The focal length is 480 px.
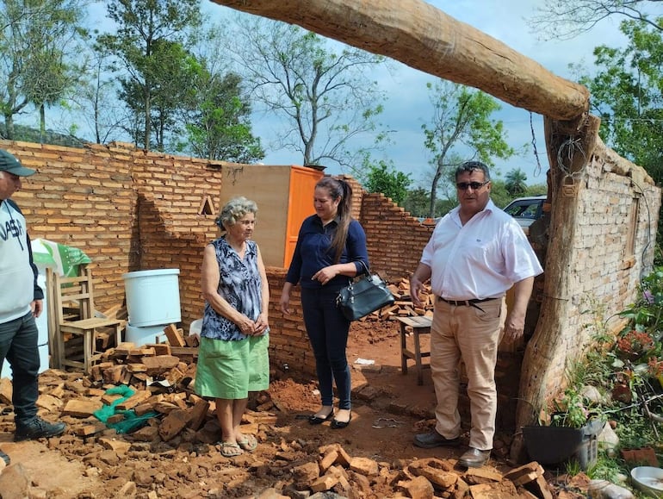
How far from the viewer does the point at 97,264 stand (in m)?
6.95

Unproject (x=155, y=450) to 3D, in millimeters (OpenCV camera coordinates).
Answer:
(-1272, 1449, 3455)

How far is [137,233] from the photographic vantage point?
7.50m

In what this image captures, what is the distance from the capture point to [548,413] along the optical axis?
3758 mm

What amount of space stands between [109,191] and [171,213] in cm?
102

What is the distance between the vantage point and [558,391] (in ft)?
13.5

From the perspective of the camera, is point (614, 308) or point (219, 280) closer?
point (219, 280)

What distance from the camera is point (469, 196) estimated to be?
10.3 ft

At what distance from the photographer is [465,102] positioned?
83.9ft

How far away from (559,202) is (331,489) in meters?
2.63

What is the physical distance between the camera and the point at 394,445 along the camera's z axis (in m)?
3.67

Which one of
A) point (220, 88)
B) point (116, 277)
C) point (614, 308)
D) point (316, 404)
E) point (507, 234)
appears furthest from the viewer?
point (220, 88)

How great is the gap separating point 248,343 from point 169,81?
2109cm

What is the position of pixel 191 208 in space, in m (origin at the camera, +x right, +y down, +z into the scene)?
(-2.40, -0.69, 8.21)

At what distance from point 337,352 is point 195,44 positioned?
884 inches

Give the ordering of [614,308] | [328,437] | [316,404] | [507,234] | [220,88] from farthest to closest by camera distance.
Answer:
[220,88] → [614,308] → [316,404] → [328,437] → [507,234]

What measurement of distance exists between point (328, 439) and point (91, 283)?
4026 mm

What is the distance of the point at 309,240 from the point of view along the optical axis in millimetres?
3693

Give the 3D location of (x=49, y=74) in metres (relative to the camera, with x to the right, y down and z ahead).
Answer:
(-11.25, -6.98, 19.09)

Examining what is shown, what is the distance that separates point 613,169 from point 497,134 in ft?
73.1

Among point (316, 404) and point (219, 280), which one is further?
point (316, 404)

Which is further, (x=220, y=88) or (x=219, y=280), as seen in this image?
(x=220, y=88)

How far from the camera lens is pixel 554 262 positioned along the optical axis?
3670 mm
